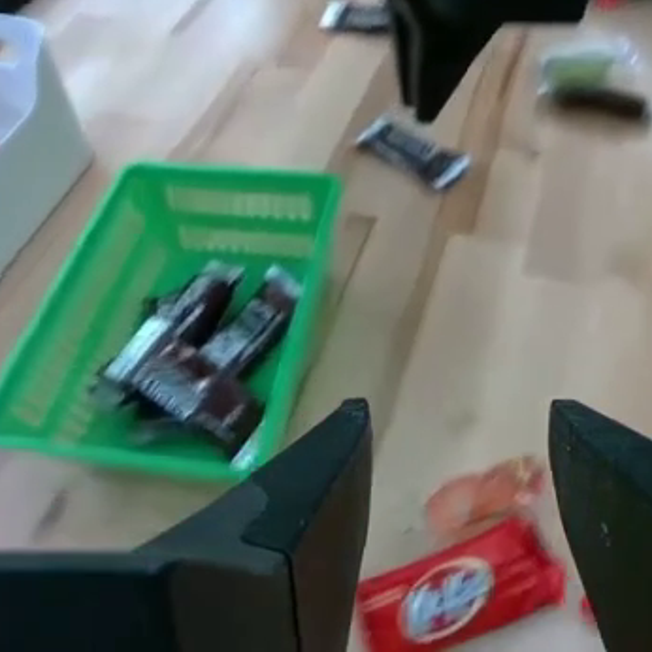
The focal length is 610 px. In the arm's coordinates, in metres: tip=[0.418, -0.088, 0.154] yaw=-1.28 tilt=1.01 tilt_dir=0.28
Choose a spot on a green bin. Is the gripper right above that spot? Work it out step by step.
Green bin: at (185, 215)
Going straight down, the gripper lands at: (433, 608)
Error right in the picture: about -0.125 m
Error up in the picture: about 0.186 m
Picture right, in the arm's axes = (cos(yaw), sin(yaw)) = (cos(-1.28), sin(-1.28)) = (0.287, -0.958)
Picture up, in the arm's axes = (-sin(yaw), cos(yaw)) = (0.958, 0.287)
Move = error right * picture right + error up * picture up = -0.125 * (0.287, -0.958) + 0.186 * (0.958, 0.287) = (0.142, 0.173) m
Goal = tip + move = (0.418, -0.088) + (0.142, 0.173) = (0.560, 0.085) m
Length of the move = sqrt(0.142^2 + 0.173^2) = 0.224 m
Lined up (within 0.02 m)? 0.224 >= 0.02, so no
